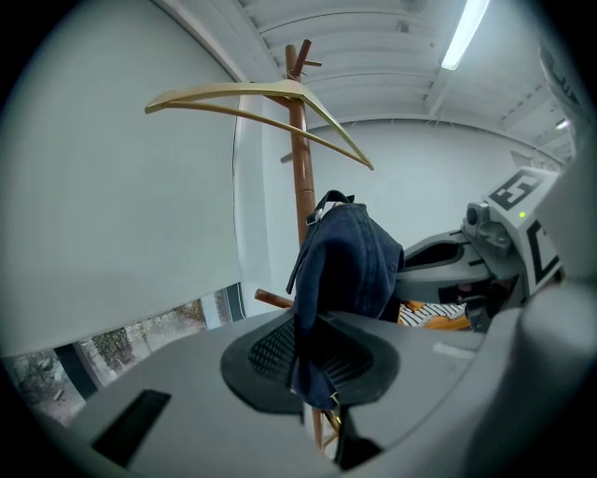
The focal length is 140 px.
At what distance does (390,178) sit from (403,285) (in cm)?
204.1

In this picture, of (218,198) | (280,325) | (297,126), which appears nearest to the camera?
(280,325)

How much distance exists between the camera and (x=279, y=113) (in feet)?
3.869

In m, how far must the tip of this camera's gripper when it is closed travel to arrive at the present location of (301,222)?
0.138

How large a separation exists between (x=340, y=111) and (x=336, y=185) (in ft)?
3.885

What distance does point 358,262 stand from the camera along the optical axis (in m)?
0.096

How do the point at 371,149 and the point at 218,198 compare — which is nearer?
the point at 218,198

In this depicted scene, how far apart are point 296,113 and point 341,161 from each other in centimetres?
187.1

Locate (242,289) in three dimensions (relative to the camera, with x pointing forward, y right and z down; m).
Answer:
(0.885, -0.392, 0.347)

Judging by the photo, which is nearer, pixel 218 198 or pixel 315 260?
pixel 315 260

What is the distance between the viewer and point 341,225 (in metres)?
0.102

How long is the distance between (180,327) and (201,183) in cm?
176.8

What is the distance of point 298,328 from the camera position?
0.298 feet

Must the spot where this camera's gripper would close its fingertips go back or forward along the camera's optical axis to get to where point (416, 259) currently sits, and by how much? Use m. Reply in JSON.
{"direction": "forward", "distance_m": 0.024}

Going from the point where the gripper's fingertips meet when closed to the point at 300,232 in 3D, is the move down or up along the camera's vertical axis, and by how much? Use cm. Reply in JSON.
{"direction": "up", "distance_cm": 6.3}

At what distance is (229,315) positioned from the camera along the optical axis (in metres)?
0.918

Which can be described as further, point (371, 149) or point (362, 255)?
point (371, 149)

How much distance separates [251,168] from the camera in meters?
0.866

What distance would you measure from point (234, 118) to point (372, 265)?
54.56 inches

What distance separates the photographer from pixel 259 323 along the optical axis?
0.078 meters

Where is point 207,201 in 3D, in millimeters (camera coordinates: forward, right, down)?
(670, -506, -206)

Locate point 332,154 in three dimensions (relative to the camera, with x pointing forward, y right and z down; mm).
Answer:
(1816, 457, -1213)

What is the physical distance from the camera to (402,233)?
1.572 m

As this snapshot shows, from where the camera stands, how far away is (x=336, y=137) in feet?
5.903

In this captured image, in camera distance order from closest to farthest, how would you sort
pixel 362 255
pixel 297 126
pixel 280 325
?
pixel 280 325, pixel 362 255, pixel 297 126

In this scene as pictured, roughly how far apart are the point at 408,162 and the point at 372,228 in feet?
7.459

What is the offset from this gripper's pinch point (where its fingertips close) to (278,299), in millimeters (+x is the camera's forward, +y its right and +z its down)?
(94, -42, 39)
